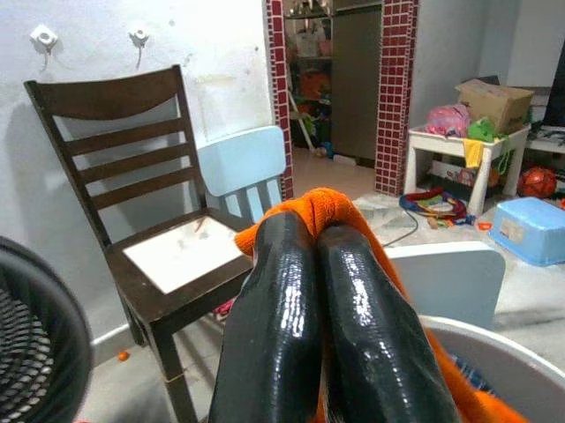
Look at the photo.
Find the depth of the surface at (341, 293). It's 0.065 m away.
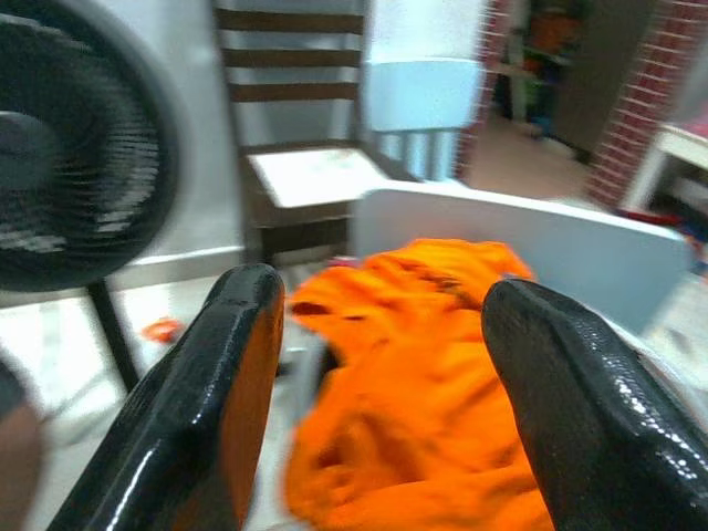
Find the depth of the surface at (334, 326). It's 0.389 m away.
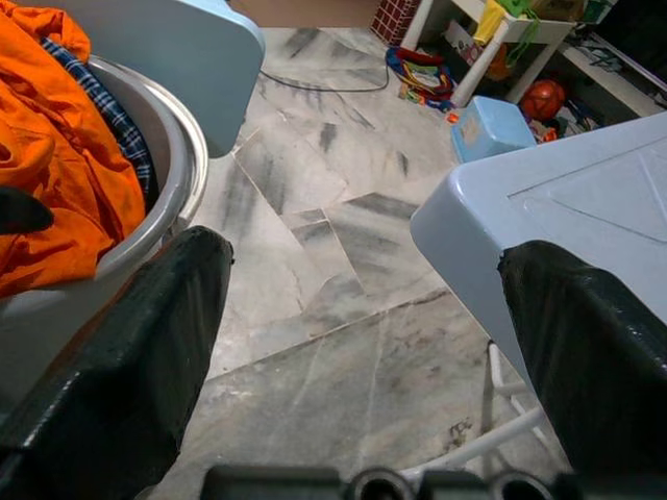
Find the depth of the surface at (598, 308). It's 0.068 m away.
